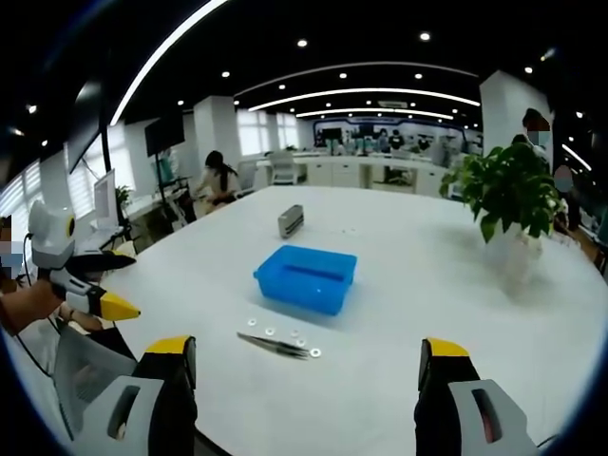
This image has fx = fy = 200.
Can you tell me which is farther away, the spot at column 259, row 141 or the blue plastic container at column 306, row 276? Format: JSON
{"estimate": "spot at column 259, row 141"}
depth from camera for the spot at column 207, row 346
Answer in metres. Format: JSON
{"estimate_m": 0.270}
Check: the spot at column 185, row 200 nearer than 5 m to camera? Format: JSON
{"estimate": true}
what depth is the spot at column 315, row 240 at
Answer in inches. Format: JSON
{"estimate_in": 22.3}
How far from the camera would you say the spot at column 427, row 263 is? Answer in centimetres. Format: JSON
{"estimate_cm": 41.8}
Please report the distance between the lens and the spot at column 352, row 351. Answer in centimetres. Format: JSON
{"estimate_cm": 25.7}
